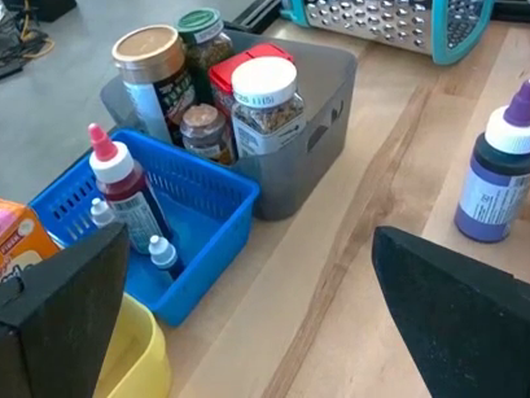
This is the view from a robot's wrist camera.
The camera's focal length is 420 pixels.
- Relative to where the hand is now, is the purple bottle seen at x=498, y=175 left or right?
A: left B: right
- B
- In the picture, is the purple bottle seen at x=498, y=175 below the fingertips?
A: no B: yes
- A
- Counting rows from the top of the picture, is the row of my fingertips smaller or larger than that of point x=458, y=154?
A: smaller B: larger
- B
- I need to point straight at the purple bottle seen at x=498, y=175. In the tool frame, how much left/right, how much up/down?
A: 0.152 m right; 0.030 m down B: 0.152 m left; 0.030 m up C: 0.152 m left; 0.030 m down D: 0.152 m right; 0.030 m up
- A
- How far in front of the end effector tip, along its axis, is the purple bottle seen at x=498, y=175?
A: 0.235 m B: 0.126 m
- B
